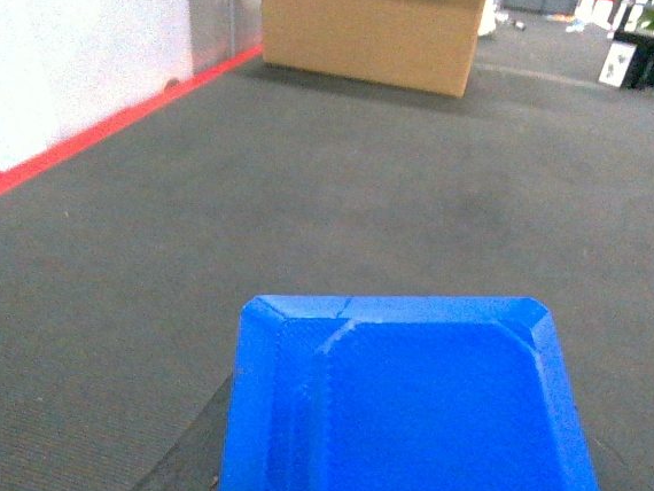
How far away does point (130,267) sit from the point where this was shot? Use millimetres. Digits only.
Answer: 436
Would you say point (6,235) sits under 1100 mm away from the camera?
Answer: yes
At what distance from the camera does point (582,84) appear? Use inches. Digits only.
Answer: 47.8
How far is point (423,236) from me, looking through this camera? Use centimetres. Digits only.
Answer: 52.3
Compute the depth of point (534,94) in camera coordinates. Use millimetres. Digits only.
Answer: 1080
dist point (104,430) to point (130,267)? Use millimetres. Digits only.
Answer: 175
